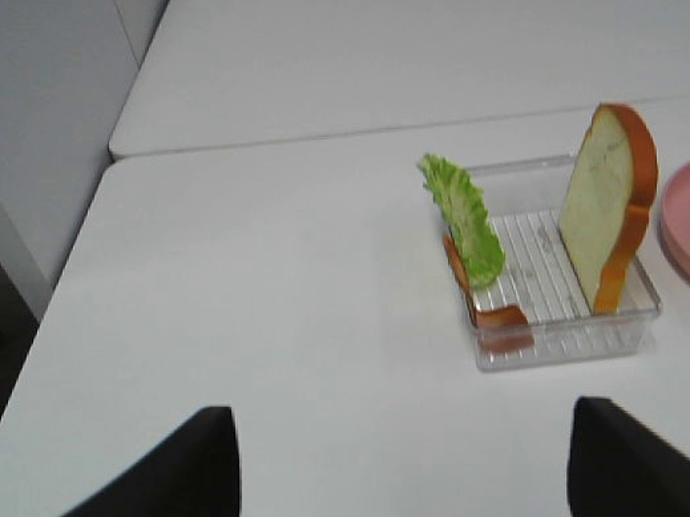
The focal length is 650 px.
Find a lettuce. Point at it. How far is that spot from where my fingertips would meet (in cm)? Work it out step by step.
Where the fingertips would meet: at (398, 447), depth ≈ 12.1 cm
Lettuce: at (459, 201), depth ≈ 56.3 cm
Ahead = object depth - fingertip depth = 56.3 - 12.1 = 44.2 cm
Right of the fingertips ≈ 5.2 cm
Down from the fingertips ≈ -9.5 cm
Distance = √(ahead² + right² + down²) = √(44.2² + 5.2² + (-9.5)²) = 45.5 cm
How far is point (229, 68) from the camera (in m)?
0.856
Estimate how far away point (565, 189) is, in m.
0.598
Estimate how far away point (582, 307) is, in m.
0.520
